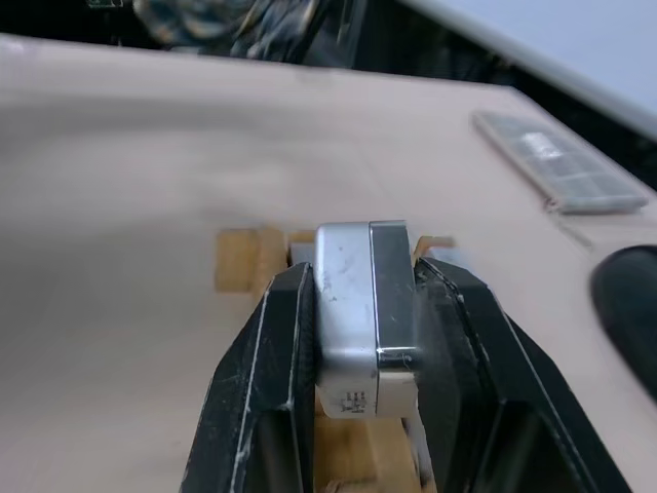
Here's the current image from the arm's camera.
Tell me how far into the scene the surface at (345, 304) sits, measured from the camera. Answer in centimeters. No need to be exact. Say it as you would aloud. eight centimetres
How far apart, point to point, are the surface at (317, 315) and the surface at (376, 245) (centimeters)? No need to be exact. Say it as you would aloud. two centimetres
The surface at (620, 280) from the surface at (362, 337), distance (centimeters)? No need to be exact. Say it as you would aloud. thirty-three centimetres
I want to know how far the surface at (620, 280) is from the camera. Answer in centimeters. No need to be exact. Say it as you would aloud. thirty-two centimetres
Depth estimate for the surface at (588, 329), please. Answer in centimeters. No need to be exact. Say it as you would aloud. thirty centimetres
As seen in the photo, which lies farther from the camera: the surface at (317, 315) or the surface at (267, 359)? the surface at (317, 315)
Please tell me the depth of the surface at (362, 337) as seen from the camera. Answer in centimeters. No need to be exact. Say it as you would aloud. eight centimetres
